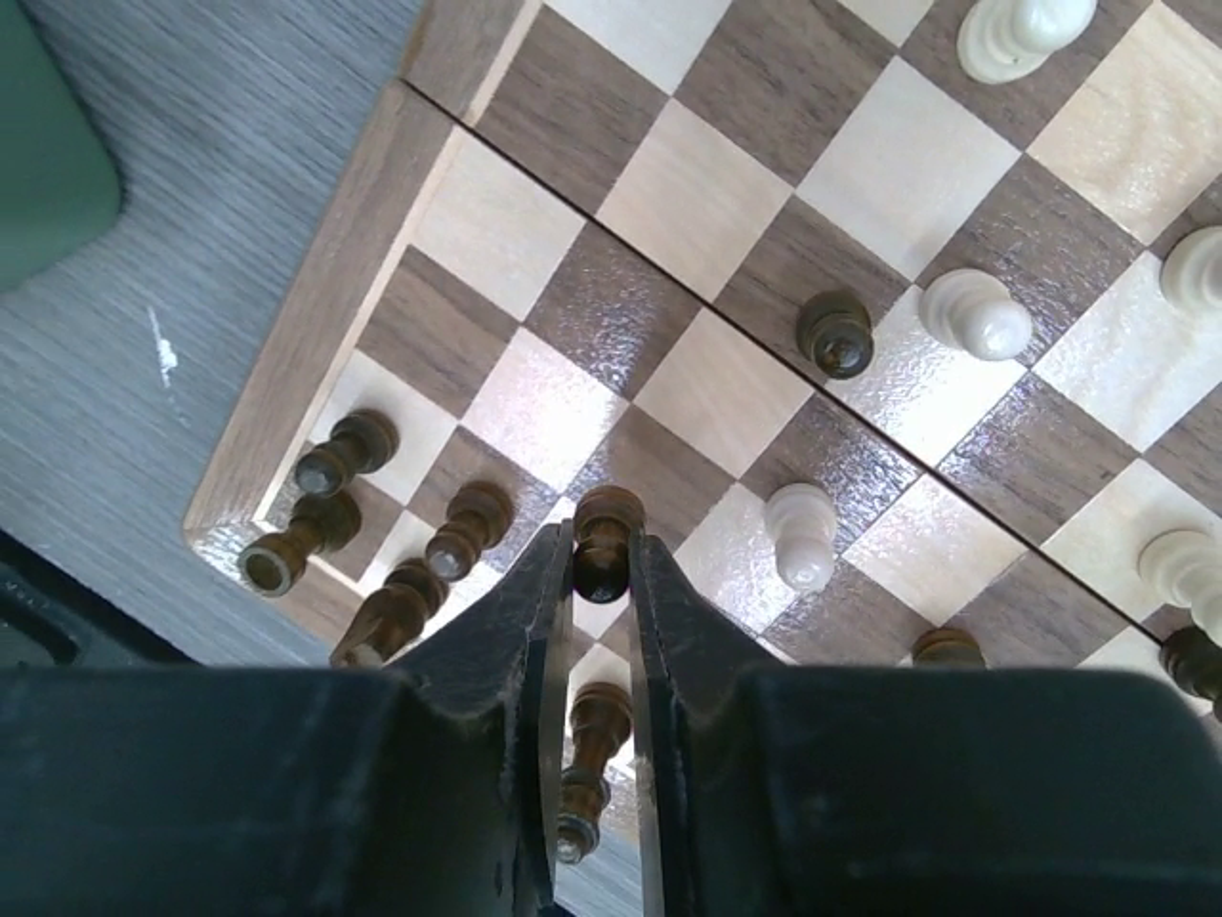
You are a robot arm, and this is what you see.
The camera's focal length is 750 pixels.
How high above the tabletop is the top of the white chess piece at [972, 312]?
About 2.1 inches.
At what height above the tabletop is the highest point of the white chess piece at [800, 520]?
About 2.1 inches.
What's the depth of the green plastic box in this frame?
About 7.1 inches.
